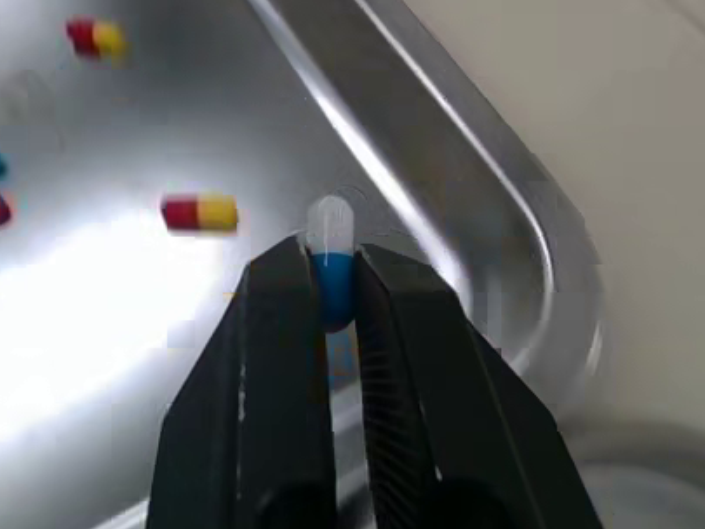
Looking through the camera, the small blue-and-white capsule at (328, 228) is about 10.4cm away.
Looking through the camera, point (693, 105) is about 21.3cm away.
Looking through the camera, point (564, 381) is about 15.5cm away.
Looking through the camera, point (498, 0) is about 22.3cm away.
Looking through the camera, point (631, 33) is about 22.4cm away.
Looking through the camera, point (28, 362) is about 16.7cm away.
